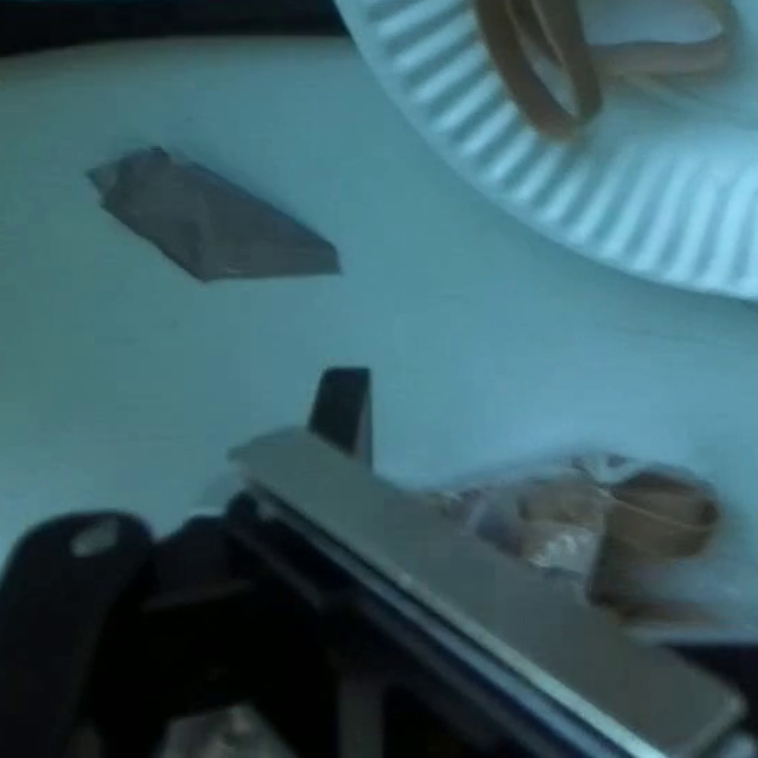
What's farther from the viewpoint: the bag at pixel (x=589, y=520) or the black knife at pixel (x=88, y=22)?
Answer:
That would be the bag.
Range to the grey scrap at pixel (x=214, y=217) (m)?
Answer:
About 0.297m.
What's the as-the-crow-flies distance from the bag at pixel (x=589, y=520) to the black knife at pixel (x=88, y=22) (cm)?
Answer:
Somewhere around 19.9cm.
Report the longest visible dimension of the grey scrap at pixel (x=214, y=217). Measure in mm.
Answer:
Around 65mm, longest side.
